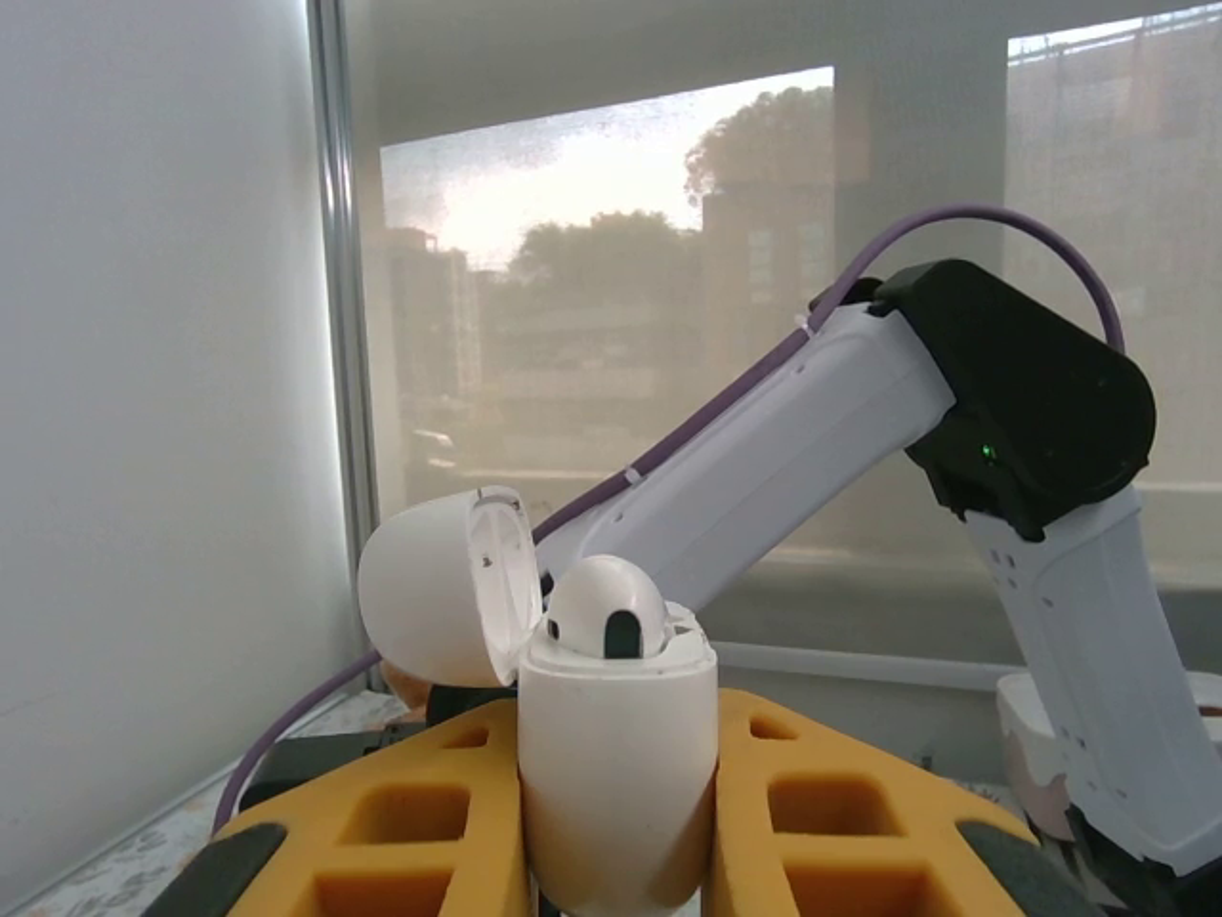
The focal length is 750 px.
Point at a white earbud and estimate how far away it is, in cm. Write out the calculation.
Location: (604, 610)
Edges: (548, 607), (665, 607)
Apparent span = 665 - 548 = 117 px
Real span ≈ 1.2 cm
Depth = focal length × real span / apparent span = 750 × 1.2 / 117 = 7.7 cm
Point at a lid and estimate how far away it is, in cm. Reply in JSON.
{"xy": [447, 574], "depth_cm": 7.4}
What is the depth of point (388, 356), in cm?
93.8
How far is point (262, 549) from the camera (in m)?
0.83
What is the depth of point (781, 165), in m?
0.77
